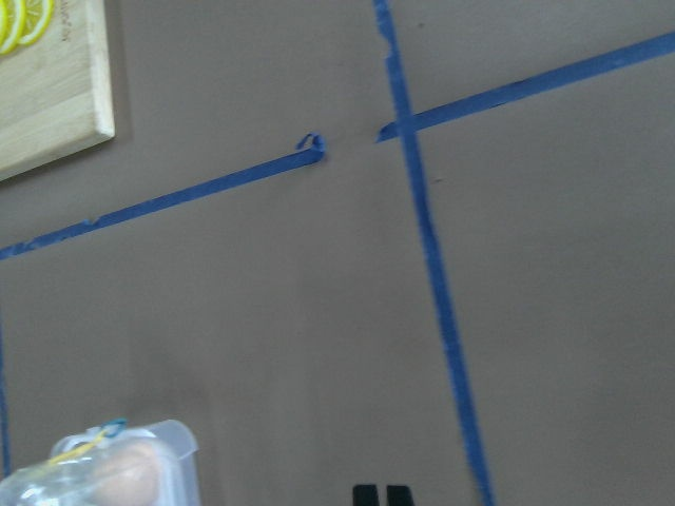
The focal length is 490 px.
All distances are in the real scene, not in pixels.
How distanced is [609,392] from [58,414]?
39.1 centimetres

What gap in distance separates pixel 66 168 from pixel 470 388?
0.358 meters

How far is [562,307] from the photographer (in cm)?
25.2

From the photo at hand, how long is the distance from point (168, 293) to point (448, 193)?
21.1cm

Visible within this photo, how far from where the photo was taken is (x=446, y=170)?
28.1cm

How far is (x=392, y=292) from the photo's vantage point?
0.288 metres

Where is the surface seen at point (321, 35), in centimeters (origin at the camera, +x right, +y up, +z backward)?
(-1.2, 14.2, -31.9)

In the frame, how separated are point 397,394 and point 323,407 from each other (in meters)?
0.048

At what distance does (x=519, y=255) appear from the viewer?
0.859 ft

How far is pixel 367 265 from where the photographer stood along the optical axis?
29.5 centimetres

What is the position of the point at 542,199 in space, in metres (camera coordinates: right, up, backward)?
(0.108, 0.027, -0.259)

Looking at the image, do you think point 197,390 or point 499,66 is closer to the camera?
point 499,66

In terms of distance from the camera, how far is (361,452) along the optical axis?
288 mm

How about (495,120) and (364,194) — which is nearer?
(495,120)

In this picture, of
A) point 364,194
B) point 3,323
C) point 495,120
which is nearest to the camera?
point 495,120

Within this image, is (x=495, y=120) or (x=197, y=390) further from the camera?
(x=197, y=390)

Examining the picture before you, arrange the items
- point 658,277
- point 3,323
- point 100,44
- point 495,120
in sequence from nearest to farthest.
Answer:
point 658,277, point 495,120, point 100,44, point 3,323

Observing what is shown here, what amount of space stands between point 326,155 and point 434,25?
0.327ft

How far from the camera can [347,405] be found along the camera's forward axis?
29.4cm

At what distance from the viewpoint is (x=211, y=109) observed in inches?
13.78

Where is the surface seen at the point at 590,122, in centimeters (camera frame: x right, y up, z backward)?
(13.1, 6.7, -25.3)

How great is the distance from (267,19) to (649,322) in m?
0.297

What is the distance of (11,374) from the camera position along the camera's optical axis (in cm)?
41.4
